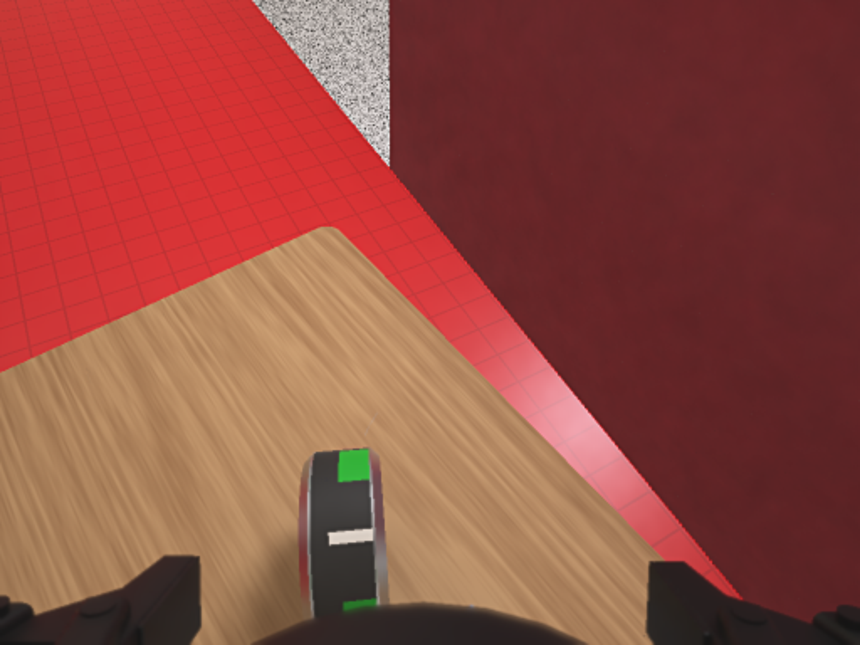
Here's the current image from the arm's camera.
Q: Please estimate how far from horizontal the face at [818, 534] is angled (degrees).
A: roughly 90°
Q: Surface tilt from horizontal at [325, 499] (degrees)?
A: roughly 6°
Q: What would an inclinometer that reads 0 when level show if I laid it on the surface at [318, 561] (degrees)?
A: roughly 26°
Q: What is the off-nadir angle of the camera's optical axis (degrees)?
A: roughly 39°
